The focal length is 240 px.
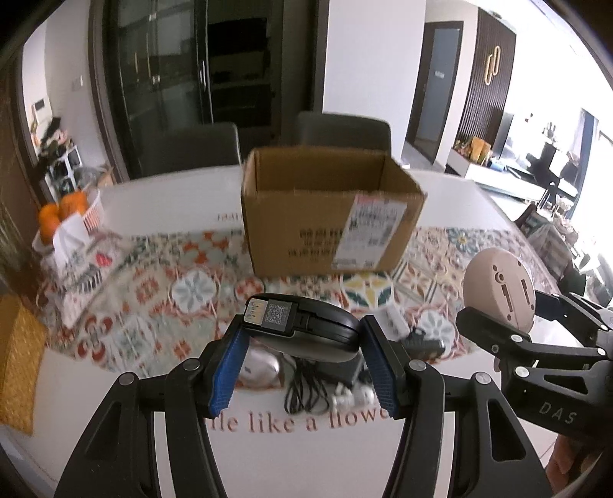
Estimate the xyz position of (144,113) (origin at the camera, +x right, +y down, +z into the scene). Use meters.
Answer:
(-1.129, -1.040, 1.135)

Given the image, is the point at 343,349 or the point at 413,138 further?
the point at 413,138

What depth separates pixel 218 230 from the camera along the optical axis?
17.51 inches

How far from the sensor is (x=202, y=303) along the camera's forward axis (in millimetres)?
332

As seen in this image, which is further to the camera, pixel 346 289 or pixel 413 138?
pixel 413 138

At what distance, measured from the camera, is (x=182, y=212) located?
1.586 ft

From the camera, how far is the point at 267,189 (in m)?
0.406

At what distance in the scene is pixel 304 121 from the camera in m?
0.738

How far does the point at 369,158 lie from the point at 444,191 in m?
0.396

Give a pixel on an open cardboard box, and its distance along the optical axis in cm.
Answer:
(330, 218), 28.6 cm

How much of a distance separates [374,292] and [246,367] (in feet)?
0.727

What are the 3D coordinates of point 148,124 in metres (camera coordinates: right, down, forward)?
(-1.119, -0.979, 1.212)

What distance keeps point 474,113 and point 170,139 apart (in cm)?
294.6

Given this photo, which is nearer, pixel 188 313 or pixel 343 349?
pixel 343 349

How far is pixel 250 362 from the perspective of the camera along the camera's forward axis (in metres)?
0.248

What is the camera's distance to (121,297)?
322 mm

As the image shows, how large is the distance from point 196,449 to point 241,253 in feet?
1.242

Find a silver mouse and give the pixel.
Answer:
[261,368]

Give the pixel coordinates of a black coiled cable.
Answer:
[307, 395]

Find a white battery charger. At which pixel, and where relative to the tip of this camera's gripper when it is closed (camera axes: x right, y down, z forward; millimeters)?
(391, 324), offset (118, 51, 163)

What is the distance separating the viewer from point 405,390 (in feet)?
0.207

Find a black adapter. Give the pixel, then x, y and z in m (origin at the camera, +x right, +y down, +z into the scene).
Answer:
(425, 343), at (0.162, 0.110, 0.269)
